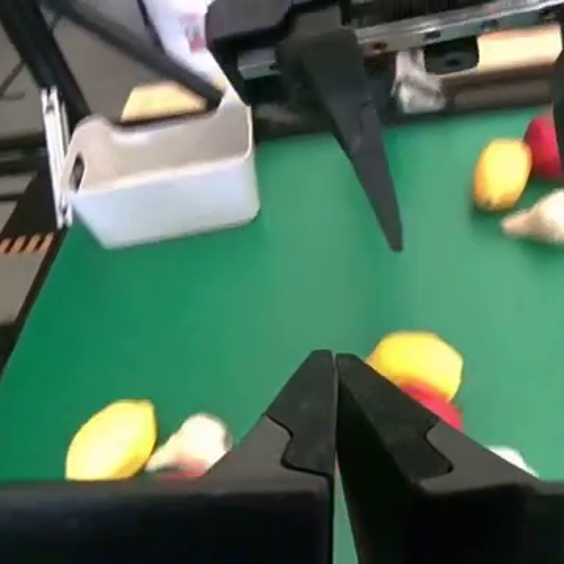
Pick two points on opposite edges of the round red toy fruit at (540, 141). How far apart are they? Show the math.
Real size: about 6.0 cm
Endpoints: (536, 116), (547, 179)
Size in the image = sqrt((547 - 536)^2 + (179 - 116)^2) = 64 px
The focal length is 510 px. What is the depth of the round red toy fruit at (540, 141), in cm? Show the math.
Distance = focal length * real size / size in the image = 510 * 6.0 / 64 = 47.8 cm
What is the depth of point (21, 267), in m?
1.832
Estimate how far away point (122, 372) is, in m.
0.437
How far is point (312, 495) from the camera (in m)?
0.035
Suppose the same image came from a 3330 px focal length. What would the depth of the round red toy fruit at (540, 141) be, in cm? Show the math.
Distance = focal length * real size / size in the image = 3330 * 6.0 / 64 = 312.2 cm
